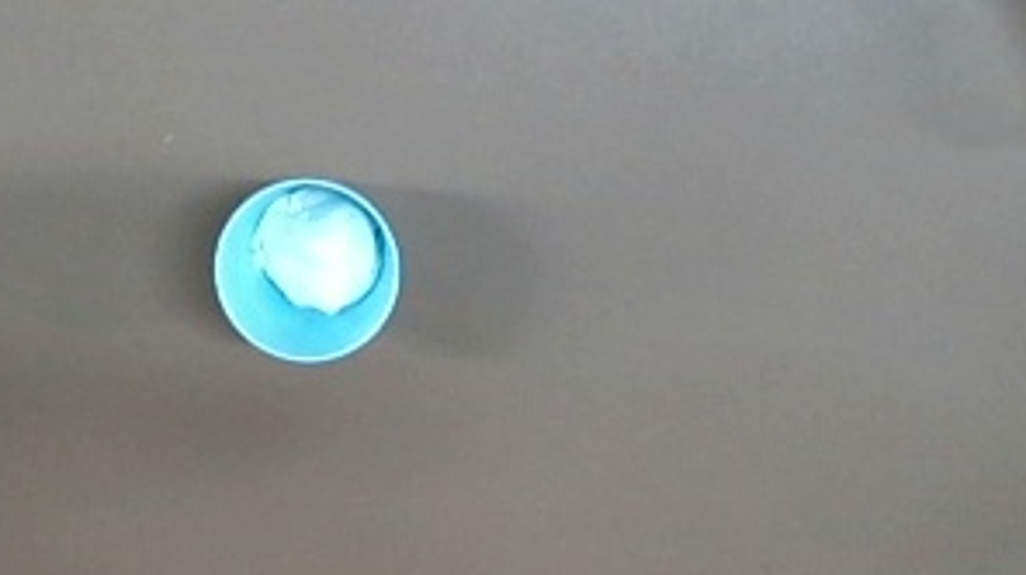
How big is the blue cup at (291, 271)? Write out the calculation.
Physical size ≈ 8.2 cm
Edge pixels: (216, 271), (400, 271)
Apparent size = 400 − 216 = 184 px
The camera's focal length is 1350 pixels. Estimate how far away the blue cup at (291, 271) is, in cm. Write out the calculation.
Depth = focal length × physical size ÷ apparent size = 1350 × 8.2 ÷ 184 = 60.2 cm
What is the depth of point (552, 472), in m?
0.654
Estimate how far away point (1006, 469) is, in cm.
64.6
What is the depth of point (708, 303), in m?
0.633
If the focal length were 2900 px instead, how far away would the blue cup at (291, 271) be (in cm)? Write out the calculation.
Depth = focal length × physical size ÷ apparent size = 2900 × 8.2 ÷ 184 = 129.2 cm
